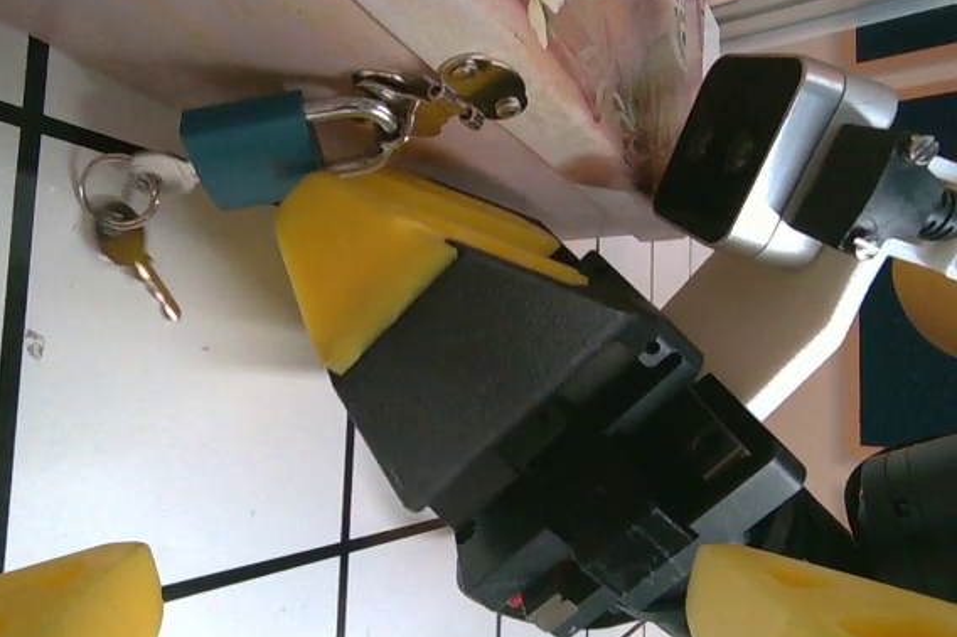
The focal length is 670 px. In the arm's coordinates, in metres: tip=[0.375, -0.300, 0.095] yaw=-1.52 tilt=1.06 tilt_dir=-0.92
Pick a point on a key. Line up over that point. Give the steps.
Key: at (123, 245)
Spot straight below the gripper: (96, 503)
Gap right in the image ≈ 0.003 m
Gap up in the image ≈ 0.056 m
Image right, in the arm's axes = (cos(yaw), sin(yaw)) = (cos(-1.52), sin(-1.52)) = (0.051, -0.999)
Image up, in the arm's axes = (-sin(yaw), cos(yaw)) = (0.999, 0.051)
Move = gap right · image right + gap up · image up = 0.003 · (0.051, -0.999) + 0.056 · (0.999, 0.051) = (0.056, 0.000) m
Goal = tip + move = (0.375, -0.300) + (0.056, 0.000) = (0.431, -0.300) m
Distance to move = √(0.056² + 0.000²) = 0.056 m
Lined up before the move (within 0.02 m)? 0.056 ≥ 0.02, so no
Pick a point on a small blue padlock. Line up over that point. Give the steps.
Small blue padlock: at (251, 147)
Spot straight below the gripper: (96, 503)
Gap right in the image ≈ 0.008 m
Gap up in the image ≈ 0.073 m
Image right, in the arm's axes = (cos(yaw), sin(yaw)) = (cos(-1.52), sin(-1.52)) = (0.051, -0.999)
Image up, in the arm's axes = (-sin(yaw), cos(yaw)) = (0.999, 0.051)
Move = gap right · image right + gap up · image up = 0.008 · (0.051, -0.999) + 0.073 · (0.999, 0.051) = (0.073, -0.004) m
Goal = tip + move = (0.375, -0.300) + (0.073, -0.004) = (0.448, -0.304) m
Distance to move = √(0.073² + (-0.004)²) = 0.073 m
Lined up before the move (within 0.02 m)? 0.073 ≥ 0.02, so no
